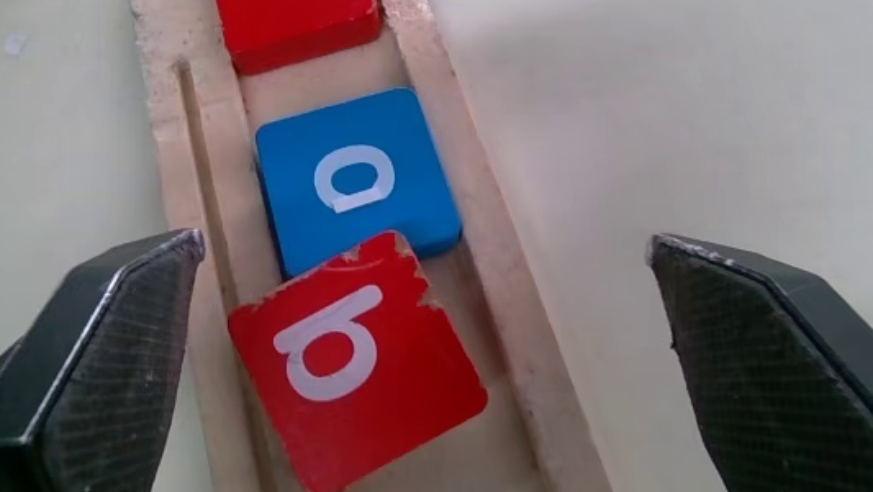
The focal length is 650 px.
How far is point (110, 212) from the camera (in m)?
0.129
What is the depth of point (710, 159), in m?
0.126
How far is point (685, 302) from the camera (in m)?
0.089
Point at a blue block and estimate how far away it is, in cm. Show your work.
Location: (351, 169)
Edge pixels: (269, 208), (439, 165)
Size in the image = sqrt((439 - 269)^2 + (208 - 165)^2) = 175 px
Real size ≈ 3.2 cm
Distance = focal length * real size / size in the image = 650 * 3.2 / 175 = 11.9 cm
